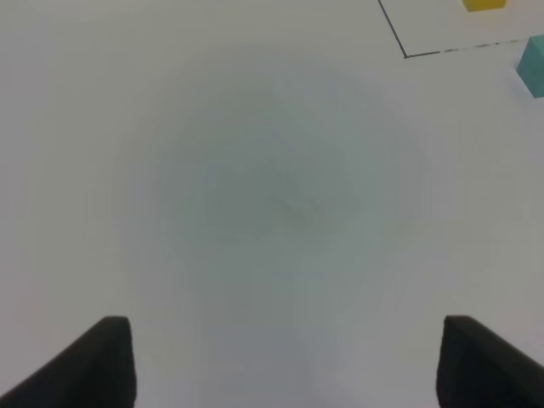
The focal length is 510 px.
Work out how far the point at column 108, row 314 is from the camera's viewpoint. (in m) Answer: 0.360 m.
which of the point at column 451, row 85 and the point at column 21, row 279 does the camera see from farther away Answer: The point at column 451, row 85.
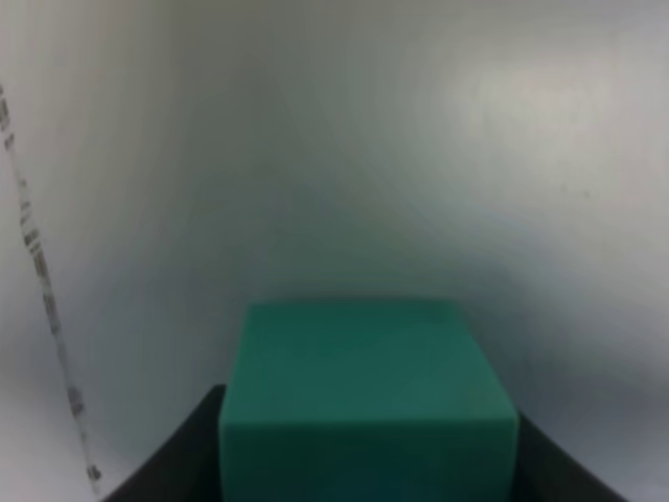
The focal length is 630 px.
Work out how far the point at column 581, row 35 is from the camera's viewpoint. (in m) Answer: 0.114 m.
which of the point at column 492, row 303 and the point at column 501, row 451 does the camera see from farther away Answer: The point at column 492, row 303.
